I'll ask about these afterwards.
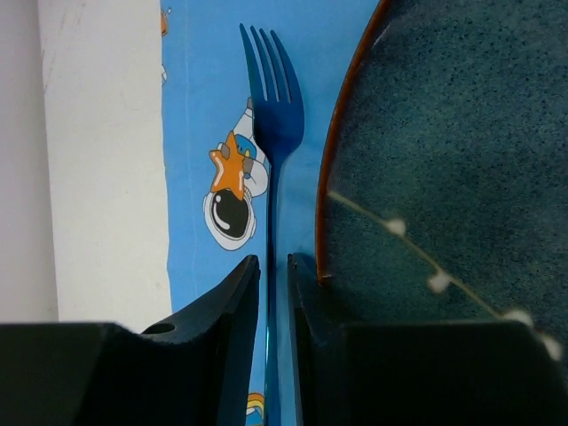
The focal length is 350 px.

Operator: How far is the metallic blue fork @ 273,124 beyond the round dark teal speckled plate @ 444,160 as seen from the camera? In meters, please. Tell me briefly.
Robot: 0.056 m.
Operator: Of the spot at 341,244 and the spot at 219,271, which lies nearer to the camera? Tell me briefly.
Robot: Should be the spot at 341,244.
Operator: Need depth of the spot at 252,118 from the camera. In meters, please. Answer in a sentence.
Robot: The spot at 252,118 sits about 0.164 m away.
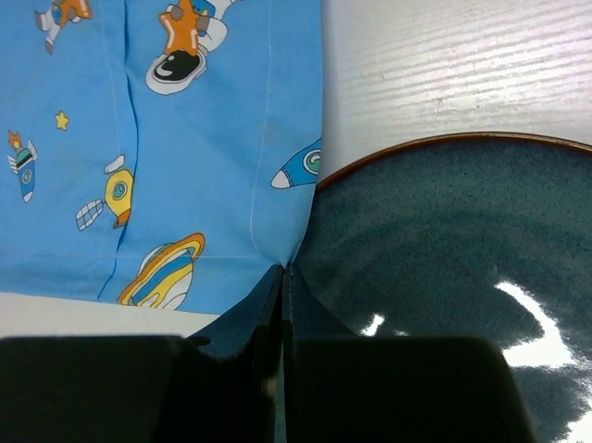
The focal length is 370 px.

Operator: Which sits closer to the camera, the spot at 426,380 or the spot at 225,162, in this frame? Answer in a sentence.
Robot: That would be the spot at 426,380.
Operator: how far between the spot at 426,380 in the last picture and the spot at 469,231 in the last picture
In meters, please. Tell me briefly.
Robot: Roughly 0.137 m.
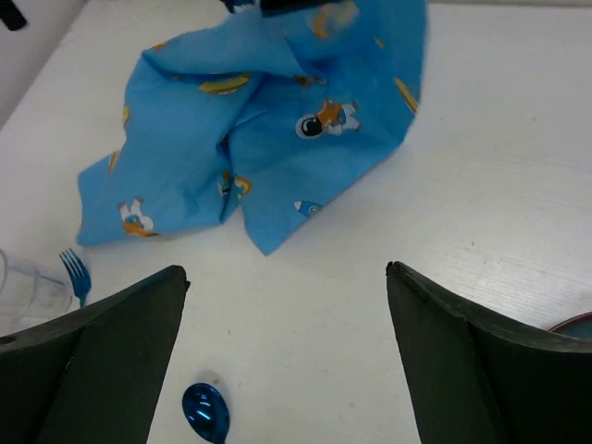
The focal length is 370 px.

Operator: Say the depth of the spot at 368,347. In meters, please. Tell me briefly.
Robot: 0.319 m from the camera.
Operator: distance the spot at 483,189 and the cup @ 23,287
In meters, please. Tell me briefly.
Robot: About 0.462 m.
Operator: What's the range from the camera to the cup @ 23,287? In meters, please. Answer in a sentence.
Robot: The camera is 0.365 m from the cup @ 23,287.
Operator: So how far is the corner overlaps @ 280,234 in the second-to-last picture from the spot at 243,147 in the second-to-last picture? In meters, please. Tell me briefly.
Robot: Approximately 0.048 m.
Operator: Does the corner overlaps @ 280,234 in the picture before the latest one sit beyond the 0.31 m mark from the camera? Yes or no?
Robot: no
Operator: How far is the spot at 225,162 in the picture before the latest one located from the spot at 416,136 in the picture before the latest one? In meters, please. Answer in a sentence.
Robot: I get 0.094 m.
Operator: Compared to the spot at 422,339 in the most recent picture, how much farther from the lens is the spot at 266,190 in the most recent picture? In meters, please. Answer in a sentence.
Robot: My estimate is 0.279 m.
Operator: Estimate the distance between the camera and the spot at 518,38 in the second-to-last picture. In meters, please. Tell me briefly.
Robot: Approximately 0.152 m.
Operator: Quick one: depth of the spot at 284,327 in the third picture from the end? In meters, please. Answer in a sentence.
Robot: The camera is 0.163 m from the spot at 284,327 in the third picture from the end.
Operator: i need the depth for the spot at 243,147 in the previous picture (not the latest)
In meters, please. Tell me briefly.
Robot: 0.180 m, roughly.
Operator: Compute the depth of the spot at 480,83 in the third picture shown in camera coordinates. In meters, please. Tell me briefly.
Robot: Close to 0.380 m.
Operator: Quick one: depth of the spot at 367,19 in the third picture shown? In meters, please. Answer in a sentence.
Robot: I'd say 0.258 m.
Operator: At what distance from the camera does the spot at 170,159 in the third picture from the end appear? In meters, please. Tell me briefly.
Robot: Approximately 0.222 m.
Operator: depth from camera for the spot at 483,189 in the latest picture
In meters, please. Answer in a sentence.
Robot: The spot at 483,189 in the latest picture sits about 0.340 m away.
